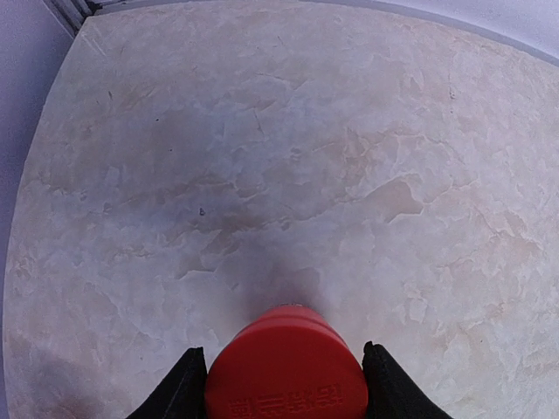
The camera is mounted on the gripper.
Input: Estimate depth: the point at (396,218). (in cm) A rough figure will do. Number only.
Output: 21
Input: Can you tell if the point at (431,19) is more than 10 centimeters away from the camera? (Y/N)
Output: Y
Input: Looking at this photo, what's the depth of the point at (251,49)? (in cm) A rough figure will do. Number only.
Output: 24
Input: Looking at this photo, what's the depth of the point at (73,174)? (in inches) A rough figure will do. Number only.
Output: 9
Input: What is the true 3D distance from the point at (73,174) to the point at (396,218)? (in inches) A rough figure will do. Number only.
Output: 10
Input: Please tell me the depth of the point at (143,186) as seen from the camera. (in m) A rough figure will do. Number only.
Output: 0.22
